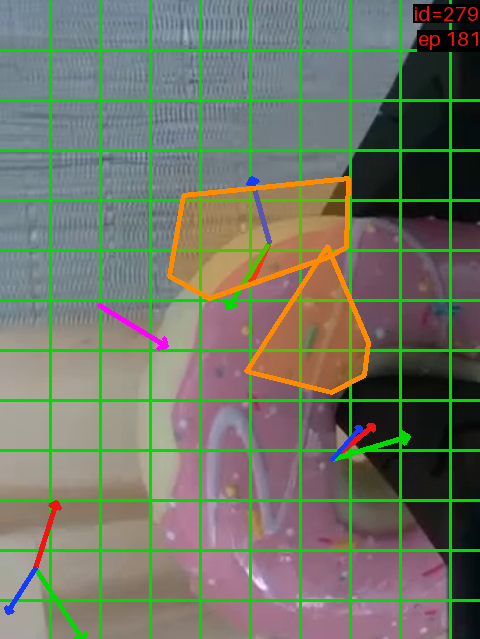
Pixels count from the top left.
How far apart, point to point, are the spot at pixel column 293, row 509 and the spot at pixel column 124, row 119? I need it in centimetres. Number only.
10.6
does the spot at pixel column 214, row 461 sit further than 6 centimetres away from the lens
yes
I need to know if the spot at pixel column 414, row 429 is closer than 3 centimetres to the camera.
no
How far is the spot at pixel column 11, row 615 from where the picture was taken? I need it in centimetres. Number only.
14.4
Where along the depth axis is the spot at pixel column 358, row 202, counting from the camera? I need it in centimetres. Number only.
8.5
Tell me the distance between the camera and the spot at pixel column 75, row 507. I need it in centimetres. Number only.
14.5
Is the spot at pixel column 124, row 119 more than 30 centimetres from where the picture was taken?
no
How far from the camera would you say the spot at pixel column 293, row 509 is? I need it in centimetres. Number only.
8.1
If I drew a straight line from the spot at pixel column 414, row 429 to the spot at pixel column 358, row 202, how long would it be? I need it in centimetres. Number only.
3.7
